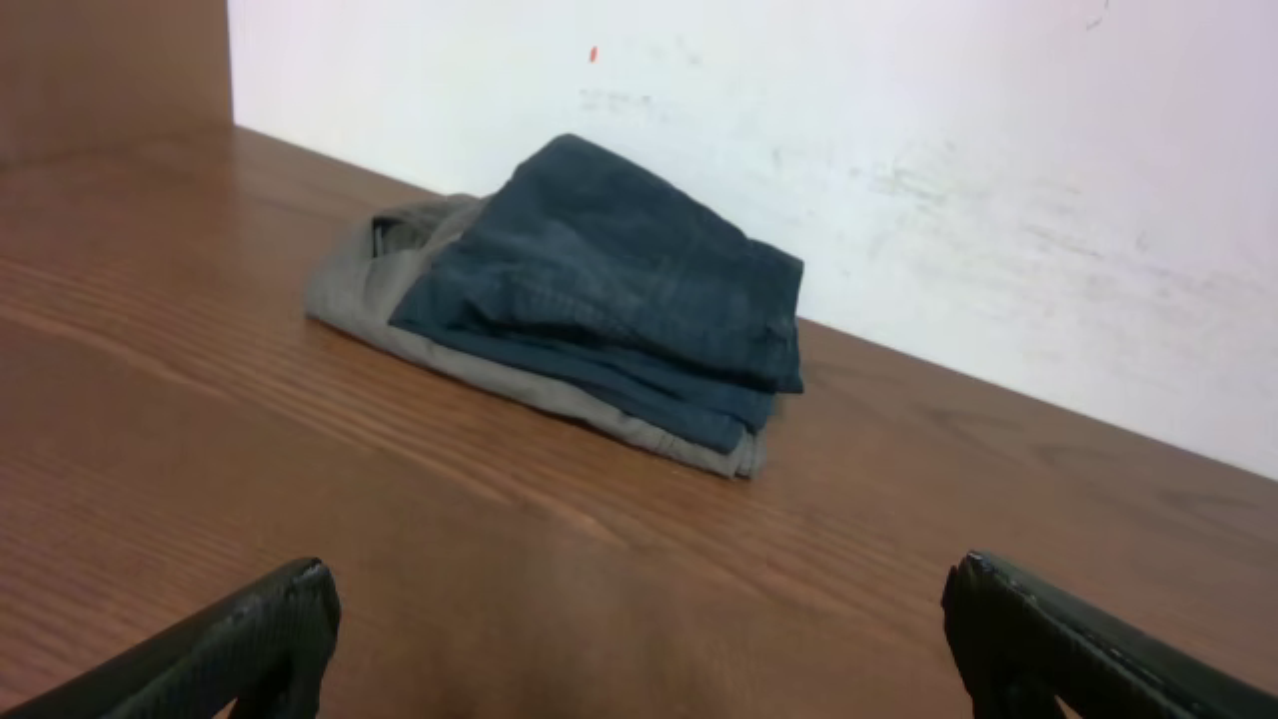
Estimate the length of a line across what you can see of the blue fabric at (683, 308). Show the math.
Physical size ≈ 22.8 cm
Edges: (472, 226), (798, 353)
Size in the image = √((798 − 472)² + (353 − 226)²) = 350 px
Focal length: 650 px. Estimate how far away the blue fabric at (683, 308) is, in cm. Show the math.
Distance from the camera = focal length × physical size / size in the image = 650 × 22.8 / 350 = 42.3 cm
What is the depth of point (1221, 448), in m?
0.581
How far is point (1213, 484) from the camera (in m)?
0.546
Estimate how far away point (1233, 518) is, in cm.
51.0
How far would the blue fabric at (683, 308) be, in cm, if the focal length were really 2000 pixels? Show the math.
Distance from the camera = focal length × physical size / size in the image = 2000 × 22.8 / 350 = 130.3 cm
